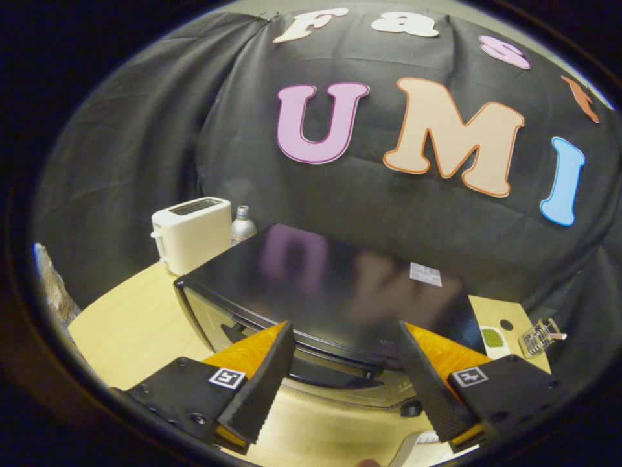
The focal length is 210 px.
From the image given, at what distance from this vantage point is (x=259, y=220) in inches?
28.93

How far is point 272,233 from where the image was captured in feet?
1.024

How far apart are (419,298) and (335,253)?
0.125 metres

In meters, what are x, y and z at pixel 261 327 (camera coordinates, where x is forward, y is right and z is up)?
(0.154, -0.044, -0.086)

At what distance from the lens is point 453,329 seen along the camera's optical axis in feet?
0.500

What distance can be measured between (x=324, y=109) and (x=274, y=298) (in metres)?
0.564

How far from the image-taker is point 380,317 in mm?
173

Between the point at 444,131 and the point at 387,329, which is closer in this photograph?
the point at 387,329

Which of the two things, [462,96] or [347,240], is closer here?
[462,96]

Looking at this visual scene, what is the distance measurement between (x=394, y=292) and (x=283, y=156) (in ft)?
1.818

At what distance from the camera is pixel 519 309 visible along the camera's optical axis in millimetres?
370

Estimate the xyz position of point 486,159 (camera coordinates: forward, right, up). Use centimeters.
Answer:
(36.1, 42.1, 22.4)

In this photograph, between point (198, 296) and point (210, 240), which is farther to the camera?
point (210, 240)

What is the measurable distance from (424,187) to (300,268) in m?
0.418

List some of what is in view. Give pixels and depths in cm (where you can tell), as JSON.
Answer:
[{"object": "white pop-up toaster", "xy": [190, 233], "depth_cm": 44.2}, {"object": "dark handle bar", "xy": [333, 376]}, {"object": "small wire rack", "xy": [540, 336]}, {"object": "silver bottle", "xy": [242, 227], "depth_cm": 45.3}, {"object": "black toaster oven", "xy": [333, 285], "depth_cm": 21.3}, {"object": "light wooden table", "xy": [126, 331]}]

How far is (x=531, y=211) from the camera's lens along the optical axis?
338mm

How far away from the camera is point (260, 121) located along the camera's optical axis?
23.29 inches

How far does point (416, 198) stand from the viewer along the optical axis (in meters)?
0.492
